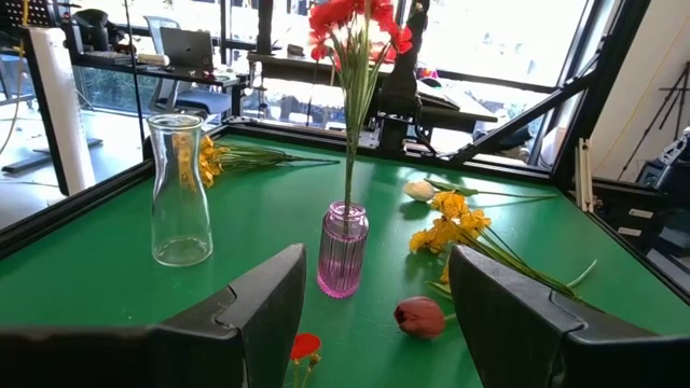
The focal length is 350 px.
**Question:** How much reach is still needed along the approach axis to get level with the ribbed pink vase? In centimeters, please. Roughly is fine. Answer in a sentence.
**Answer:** I'd say 17 cm.

